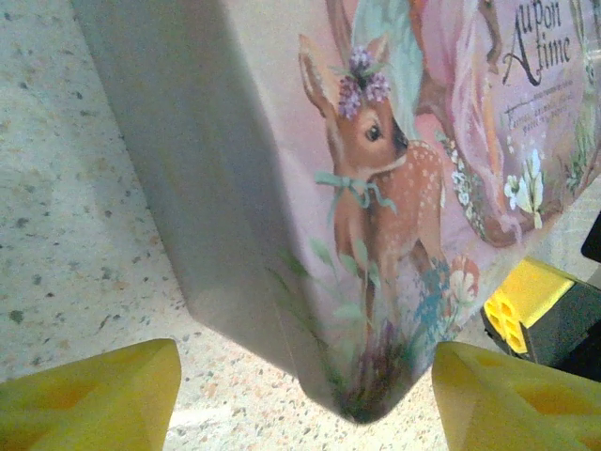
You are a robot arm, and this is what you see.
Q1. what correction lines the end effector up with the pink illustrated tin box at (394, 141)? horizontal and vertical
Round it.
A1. 2 cm right / 5 cm up

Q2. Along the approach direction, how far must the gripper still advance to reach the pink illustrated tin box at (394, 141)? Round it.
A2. about 2 cm

